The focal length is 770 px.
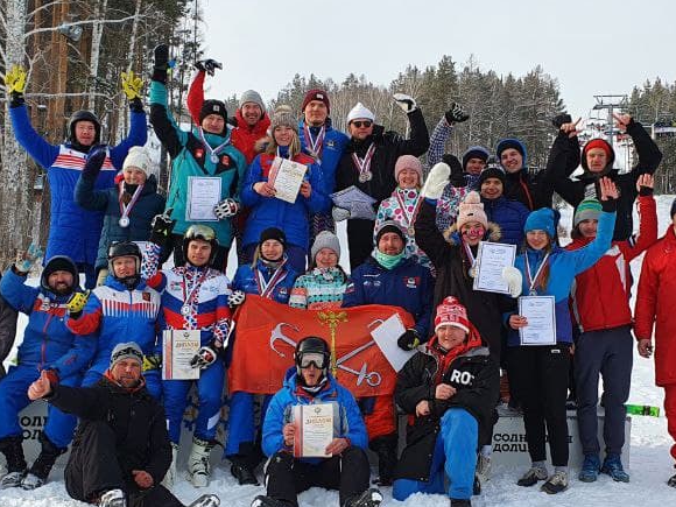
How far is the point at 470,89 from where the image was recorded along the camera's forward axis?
65819mm

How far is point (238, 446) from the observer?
4954mm

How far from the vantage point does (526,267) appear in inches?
208

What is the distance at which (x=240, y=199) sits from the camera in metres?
6.10

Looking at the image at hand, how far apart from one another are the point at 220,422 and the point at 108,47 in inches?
756

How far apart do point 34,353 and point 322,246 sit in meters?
2.08

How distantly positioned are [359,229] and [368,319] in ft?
4.11

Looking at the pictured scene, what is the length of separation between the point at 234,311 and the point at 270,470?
1322 mm

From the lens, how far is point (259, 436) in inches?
201

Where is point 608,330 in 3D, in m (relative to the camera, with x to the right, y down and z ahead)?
(1.84, 0.52, 5.24)

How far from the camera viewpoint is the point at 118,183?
612 cm

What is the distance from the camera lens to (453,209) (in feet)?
19.2

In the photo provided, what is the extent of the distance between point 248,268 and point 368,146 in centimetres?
161

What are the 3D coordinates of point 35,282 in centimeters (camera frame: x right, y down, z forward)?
(-531, 52, 1349)

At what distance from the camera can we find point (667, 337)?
16.9 feet

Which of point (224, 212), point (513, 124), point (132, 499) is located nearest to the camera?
point (132, 499)

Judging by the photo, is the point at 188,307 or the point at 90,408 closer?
the point at 90,408

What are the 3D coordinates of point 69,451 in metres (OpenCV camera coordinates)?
(-1.67, 1.24, 4.76)

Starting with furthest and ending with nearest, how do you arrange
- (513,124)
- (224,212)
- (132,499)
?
(513,124), (224,212), (132,499)

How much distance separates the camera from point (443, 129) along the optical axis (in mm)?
6629

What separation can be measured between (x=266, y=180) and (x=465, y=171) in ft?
5.64

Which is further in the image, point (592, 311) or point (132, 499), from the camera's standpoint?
point (592, 311)

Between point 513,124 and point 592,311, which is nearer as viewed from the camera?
point 592,311
